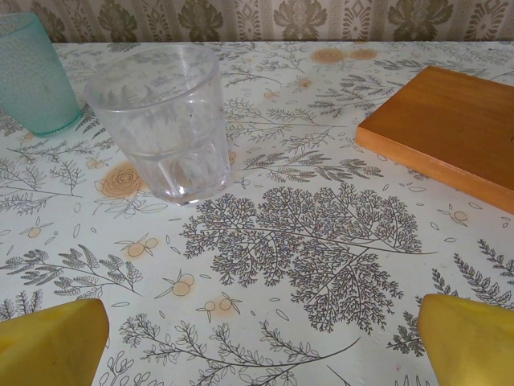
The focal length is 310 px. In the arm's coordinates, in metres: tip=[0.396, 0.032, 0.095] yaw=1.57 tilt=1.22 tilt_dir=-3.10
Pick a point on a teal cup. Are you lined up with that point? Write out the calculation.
Teal cup: at (32, 72)
Where the gripper would land if lowered straight down: (281, 383)
Offset right in the picture ≈ -0.203 m
Offset up in the picture ≈ 0.233 m
Picture right, in the arm's axes = (cos(yaw), sin(yaw)) = (cos(1.57), sin(1.57)) = (0.001, 1.000)
Picture up, in the arm's axes = (-sin(yaw), cos(yaw)) = (-1.000, 0.001)
Move = offset right · picture right + offset up · picture up = -0.203 · (0.001, 1.000) + 0.233 · (-1.000, 0.001) = (-0.233, -0.203) m
Goal = tip + move = (0.396, 0.032) + (-0.233, -0.203) = (0.163, -0.171) m
Distance to move = √((-0.233)² + (-0.203)²) = 0.309 m
Lined up (within 0.02 m)? 0.309 ≥ 0.02, so no
